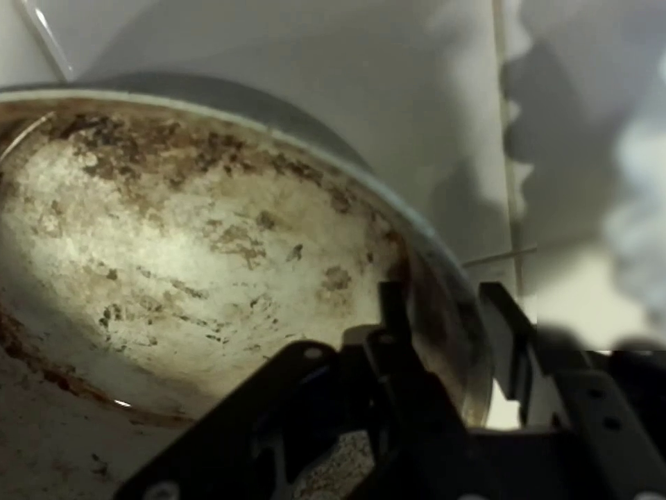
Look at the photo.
Prompt: Along the viewing direction, how far away is the pot at pixel [180, 278]?
Response: 170 mm

Prompt: Distance of pixel [195, 279] from camera < 400 mm?
Response: yes

Prompt: Which one is closer up, pixel [412, 119] or pixel [114, 344]?
Response: pixel [412, 119]

